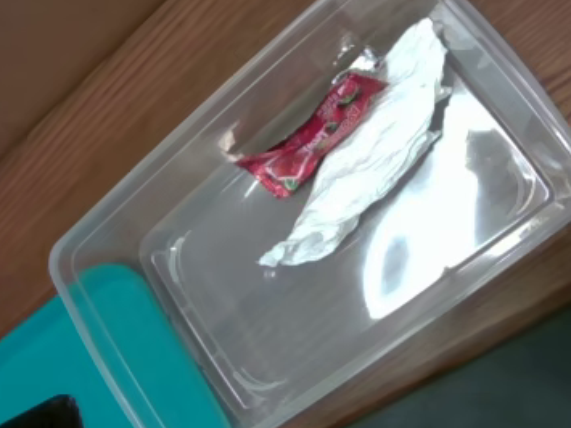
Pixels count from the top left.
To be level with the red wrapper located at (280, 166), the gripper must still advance 30.2 cm.
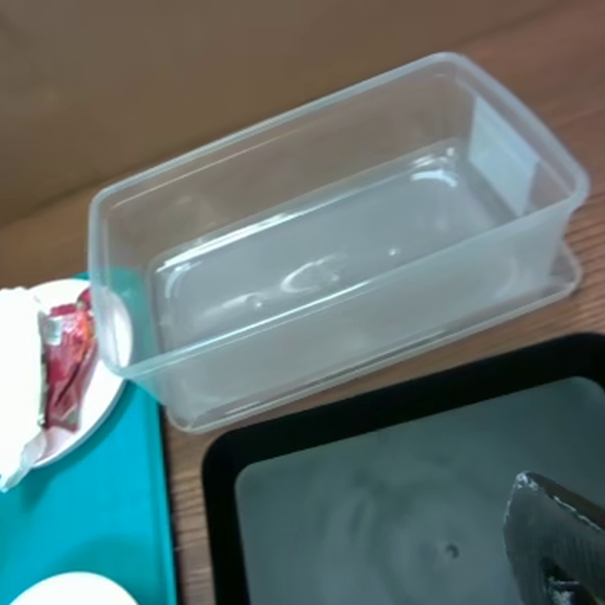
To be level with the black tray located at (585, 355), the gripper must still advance 22.4 cm.
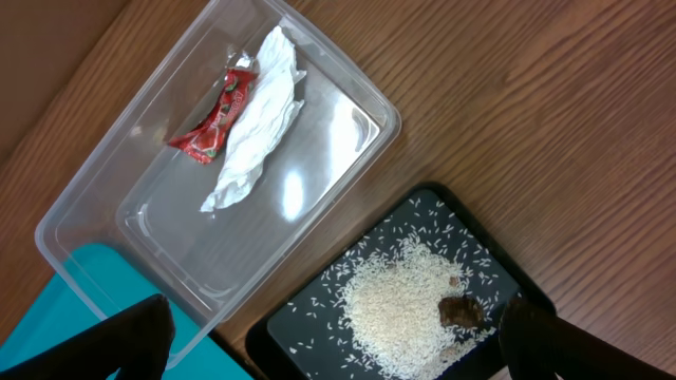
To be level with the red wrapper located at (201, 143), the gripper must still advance 28.6 cm.
